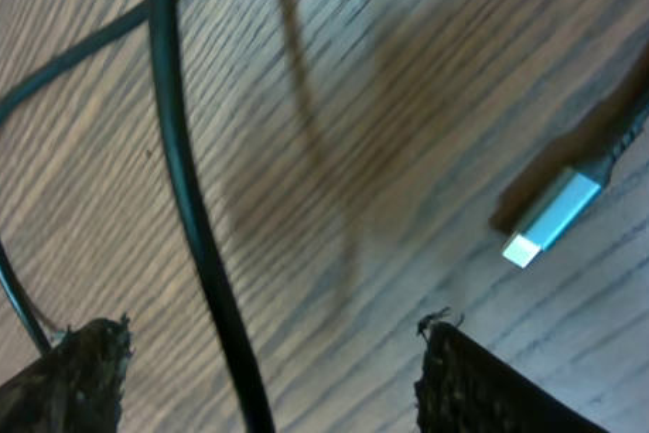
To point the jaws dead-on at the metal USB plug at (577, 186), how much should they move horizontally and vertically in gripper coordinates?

right by 2.8 inches, up by 1.0 inches

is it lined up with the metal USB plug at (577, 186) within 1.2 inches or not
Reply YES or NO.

NO

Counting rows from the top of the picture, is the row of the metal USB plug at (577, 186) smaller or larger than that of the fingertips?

smaller

